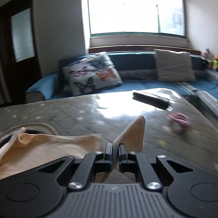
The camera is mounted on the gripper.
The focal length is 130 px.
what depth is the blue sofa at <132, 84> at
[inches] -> Approximately 63.1 in.
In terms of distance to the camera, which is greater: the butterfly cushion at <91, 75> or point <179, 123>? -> The butterfly cushion at <91, 75> is the more distant one.
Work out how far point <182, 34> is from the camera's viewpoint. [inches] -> 88.4 in.
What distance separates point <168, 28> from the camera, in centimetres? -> Maybe 221.7 cm.
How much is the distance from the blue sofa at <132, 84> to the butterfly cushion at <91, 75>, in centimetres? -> My estimate is 50.9 cm.
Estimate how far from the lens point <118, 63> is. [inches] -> Roughly 68.9 in.
